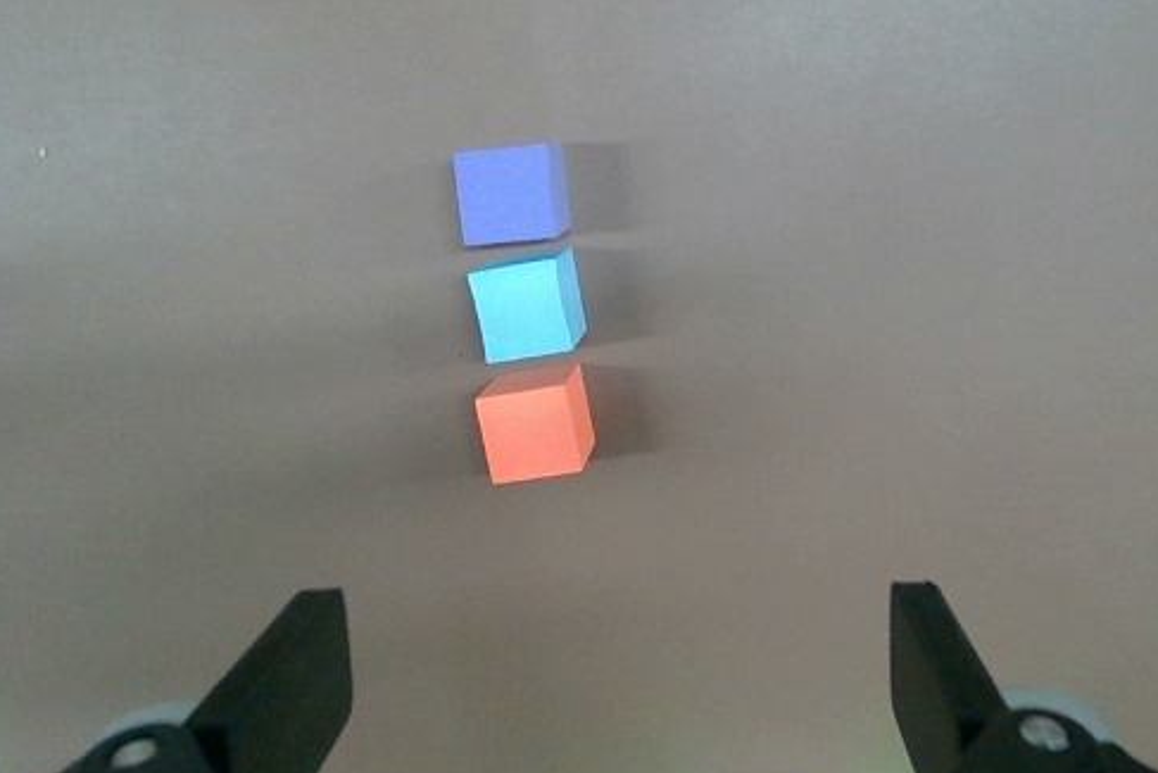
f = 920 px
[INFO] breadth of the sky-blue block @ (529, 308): 7.0 cm.
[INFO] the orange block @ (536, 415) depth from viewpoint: 60.7 cm.
